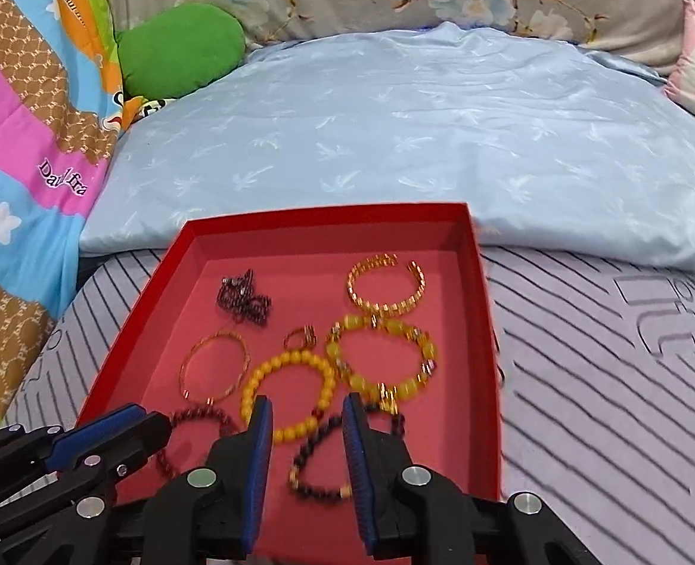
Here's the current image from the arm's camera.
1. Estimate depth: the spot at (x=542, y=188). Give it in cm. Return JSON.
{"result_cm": 29.4}
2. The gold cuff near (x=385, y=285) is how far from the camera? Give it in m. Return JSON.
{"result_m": 0.282}
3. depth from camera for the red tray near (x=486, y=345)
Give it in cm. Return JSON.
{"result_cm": 18.7}
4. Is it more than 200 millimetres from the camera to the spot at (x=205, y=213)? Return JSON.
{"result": true}
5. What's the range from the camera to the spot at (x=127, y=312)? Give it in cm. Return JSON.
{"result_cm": 31.1}
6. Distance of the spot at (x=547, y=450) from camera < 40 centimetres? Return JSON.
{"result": true}
